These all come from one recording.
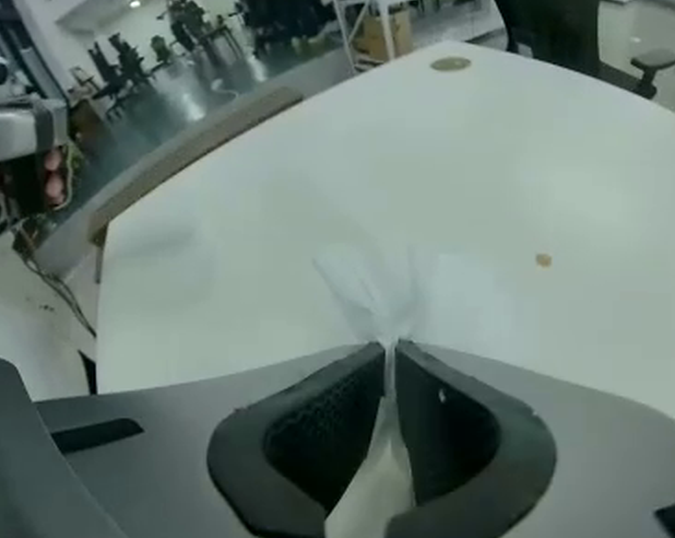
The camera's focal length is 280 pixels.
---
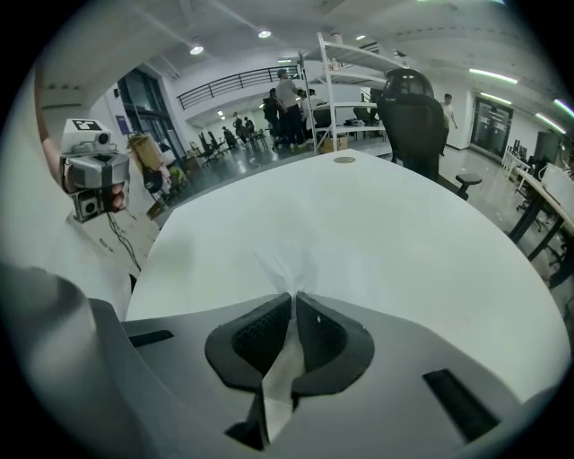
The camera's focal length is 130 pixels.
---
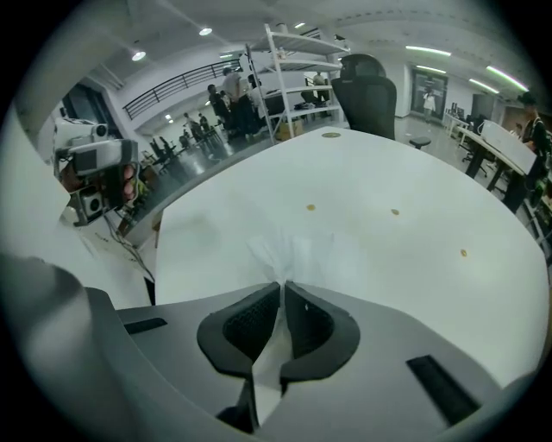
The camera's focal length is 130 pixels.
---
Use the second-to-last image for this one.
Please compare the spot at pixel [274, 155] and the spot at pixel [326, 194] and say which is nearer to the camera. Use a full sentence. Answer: In the comparison between the spot at pixel [274, 155] and the spot at pixel [326, 194], the closer to the camera is the spot at pixel [326, 194].
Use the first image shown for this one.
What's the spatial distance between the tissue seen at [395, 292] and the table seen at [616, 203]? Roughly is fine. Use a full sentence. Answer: Measured point to point, the tissue seen at [395, 292] and the table seen at [616, 203] are 17 cm apart.
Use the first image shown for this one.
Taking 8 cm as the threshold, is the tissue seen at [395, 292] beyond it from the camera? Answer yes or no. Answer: Yes
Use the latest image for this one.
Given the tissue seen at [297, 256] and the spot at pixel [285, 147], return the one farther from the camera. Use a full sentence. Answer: Of the pair the tissue seen at [297, 256] and the spot at pixel [285, 147], the one farther out is the spot at pixel [285, 147].
